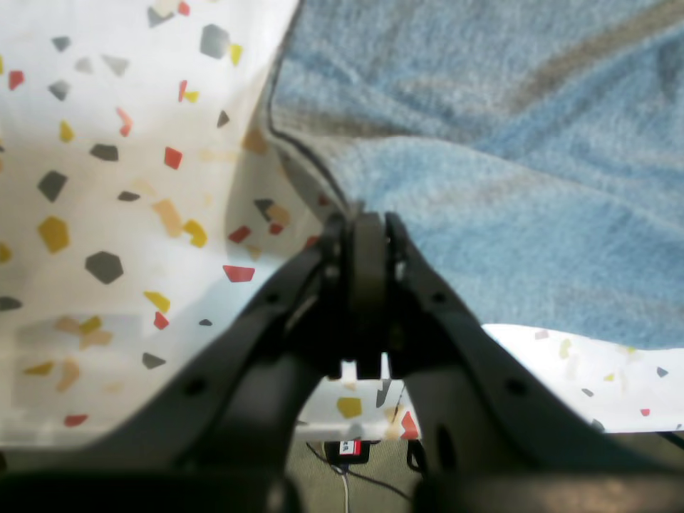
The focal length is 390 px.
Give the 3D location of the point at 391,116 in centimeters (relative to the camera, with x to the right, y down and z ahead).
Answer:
(2.2, -6.2, 17.1)

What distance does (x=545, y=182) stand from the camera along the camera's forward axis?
0.594ft

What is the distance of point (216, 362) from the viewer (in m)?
0.068

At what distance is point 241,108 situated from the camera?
0.180 metres

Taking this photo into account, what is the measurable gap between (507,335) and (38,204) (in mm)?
228

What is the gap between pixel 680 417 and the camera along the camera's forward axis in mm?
239

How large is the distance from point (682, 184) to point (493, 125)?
123 millimetres

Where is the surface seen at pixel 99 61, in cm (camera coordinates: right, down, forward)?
(-10.2, -8.2, 16.8)

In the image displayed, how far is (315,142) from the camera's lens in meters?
0.160

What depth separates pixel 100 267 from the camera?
0.176m

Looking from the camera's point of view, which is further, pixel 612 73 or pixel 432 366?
pixel 612 73

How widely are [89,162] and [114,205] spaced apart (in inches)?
0.79

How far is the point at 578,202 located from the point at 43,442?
26.2cm

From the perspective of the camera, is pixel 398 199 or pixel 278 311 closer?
pixel 278 311

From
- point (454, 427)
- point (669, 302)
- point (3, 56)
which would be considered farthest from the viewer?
point (669, 302)

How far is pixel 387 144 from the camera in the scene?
15.9cm

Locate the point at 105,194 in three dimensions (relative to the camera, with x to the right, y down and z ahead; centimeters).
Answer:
(-10.3, -2.7, 17.4)

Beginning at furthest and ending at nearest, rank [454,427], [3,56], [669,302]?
[669,302]
[3,56]
[454,427]

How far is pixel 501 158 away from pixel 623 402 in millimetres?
177

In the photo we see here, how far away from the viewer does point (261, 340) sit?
0.242 ft

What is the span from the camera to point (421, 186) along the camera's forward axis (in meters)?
0.164

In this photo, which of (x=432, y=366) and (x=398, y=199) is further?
(x=398, y=199)

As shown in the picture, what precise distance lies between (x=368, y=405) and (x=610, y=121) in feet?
0.636
